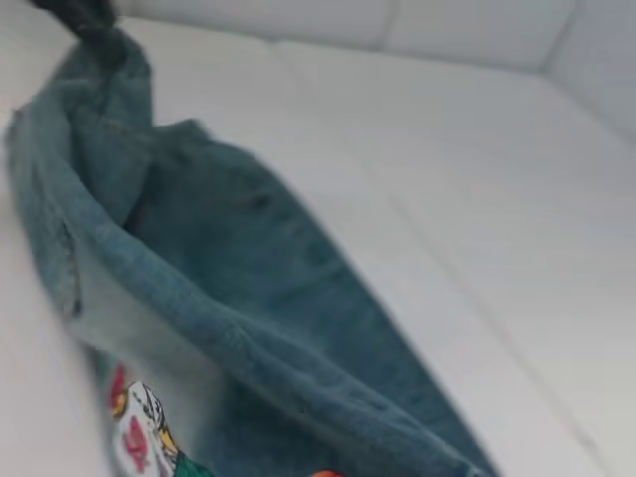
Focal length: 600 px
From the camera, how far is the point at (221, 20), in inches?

32.7 inches

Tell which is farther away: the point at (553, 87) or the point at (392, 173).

The point at (553, 87)

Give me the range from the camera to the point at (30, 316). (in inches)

14.6 inches

